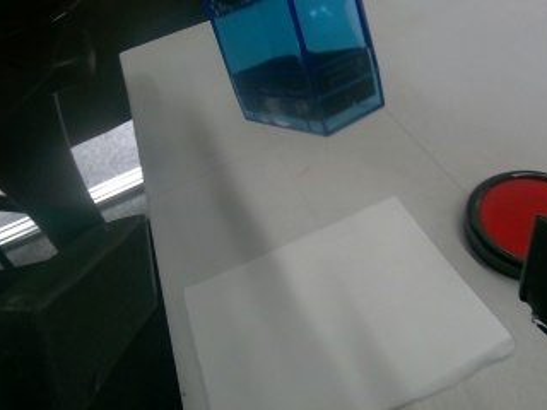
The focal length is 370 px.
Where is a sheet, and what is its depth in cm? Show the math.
Pixel: (342, 299)
Edge pixels: (206, 386), (458, 275)
Apparent size = sqrt((458 - 206)**2 + (386 - 275)**2) = 275 px
Real size ~ 14.6 cm
Depth = focal length * real size / apparent size = 370 * 14.6 / 275 = 19.6 cm
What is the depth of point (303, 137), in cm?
29.2
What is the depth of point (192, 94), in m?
0.356
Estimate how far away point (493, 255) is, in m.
0.197
